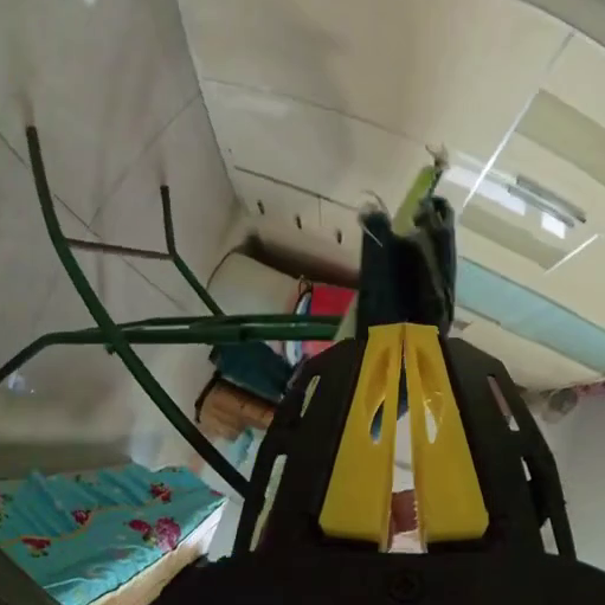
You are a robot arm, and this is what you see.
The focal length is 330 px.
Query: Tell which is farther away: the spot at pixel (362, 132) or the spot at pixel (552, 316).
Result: The spot at pixel (552, 316)
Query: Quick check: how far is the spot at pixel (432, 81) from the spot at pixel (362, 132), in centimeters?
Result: Approx. 28.5 cm
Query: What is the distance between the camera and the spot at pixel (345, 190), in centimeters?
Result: Approx. 120.0 cm
